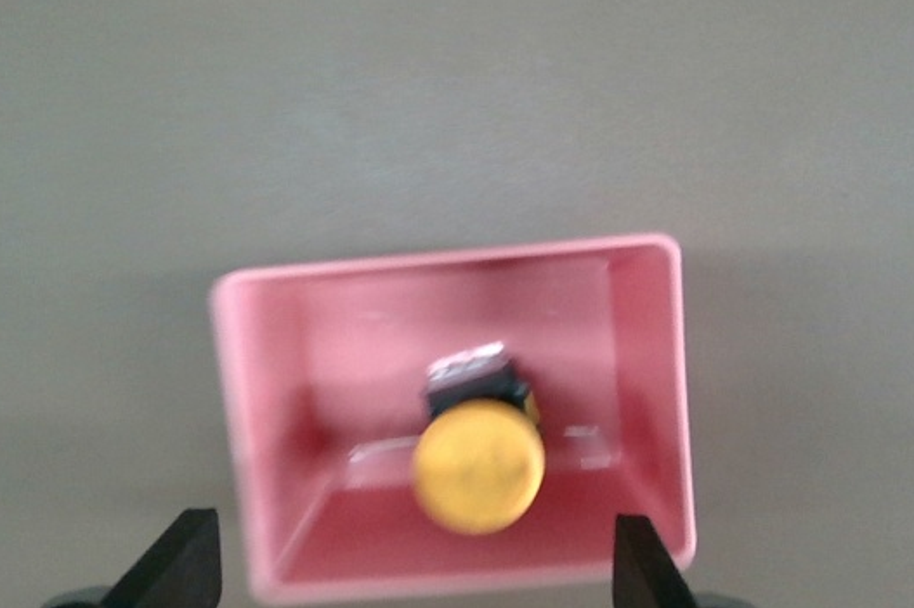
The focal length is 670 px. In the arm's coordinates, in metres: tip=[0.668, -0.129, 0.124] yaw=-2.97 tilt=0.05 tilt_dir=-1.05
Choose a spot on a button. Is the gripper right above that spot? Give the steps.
Button: pixel (477, 466)
Going straight down, the gripper lands at: (432, 477)
Gap right in the picture ≈ 0.014 m
Gap up in the picture ≈ 0.004 m
Picture right, in the arm's axes = (cos(yaw), sin(yaw)) = (cos(-2.97), sin(-2.97)) = (-0.985, -0.171)
Picture up, in the arm's axes = (-sin(yaw), cos(yaw)) = (0.171, -0.985)
Move = gap right × picture right + gap up × picture up = 0.014 × (-0.985, -0.171) + 0.004 × (0.171, -0.985) = (-0.013, -0.006) m
Goal = tip + move = (0.668, -0.129) + (-0.013, -0.006) = (0.655, -0.135) m
Length of the move = √((-0.013)² + (-0.006)²) = 0.014 m
Lined up (within 0.02 m)? 0.014 < 0.02, so yes
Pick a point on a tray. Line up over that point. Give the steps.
Tray: pixel (281, 407)
Going straight down, the gripper lands at: (432, 477)
Gap right in the picture ≈ -0.057 m
Gap up in the picture ≈ 0.010 m
Picture right, in the arm's axes = (cos(yaw), sin(yaw)) = (cos(-2.97), sin(-2.97)) = (-0.985, -0.171)
Picture up, in the arm's axes = (-sin(yaw), cos(yaw)) = (0.171, -0.985)
Move = gap right × picture right + gap up × picture up = -0.057 × (-0.985, -0.171) + 0.010 × (0.171, -0.985) = (0.058, 0.000) m
Goal = tip + move = (0.668, -0.129) + (0.058, 0.000) = (0.726, -0.129) m
Length of the move = √(0.058² + 0.000²) = 0.058 m
Lined up already (within 0.02 m)? 0.058 ≥ 0.02, so no
